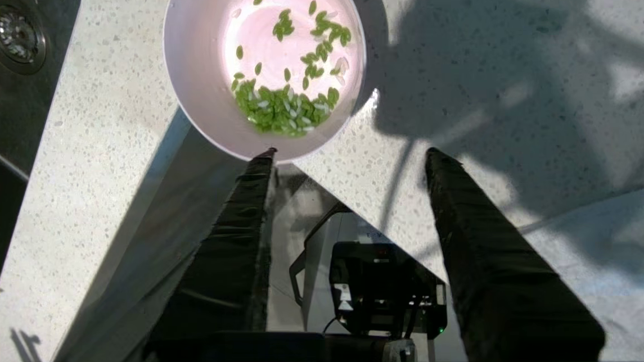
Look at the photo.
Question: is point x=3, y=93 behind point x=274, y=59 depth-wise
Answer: yep

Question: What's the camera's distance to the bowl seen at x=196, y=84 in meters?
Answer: roughly 0.220 m

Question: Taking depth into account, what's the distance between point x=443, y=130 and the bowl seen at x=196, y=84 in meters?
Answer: roughly 0.157 m

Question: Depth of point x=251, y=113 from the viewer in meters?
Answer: roughly 0.241 m

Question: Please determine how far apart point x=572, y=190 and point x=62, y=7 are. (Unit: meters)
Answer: roughly 0.584 m

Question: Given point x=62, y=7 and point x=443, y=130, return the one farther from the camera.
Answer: point x=62, y=7

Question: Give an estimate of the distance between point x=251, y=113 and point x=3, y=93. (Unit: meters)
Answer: roughly 0.537 m

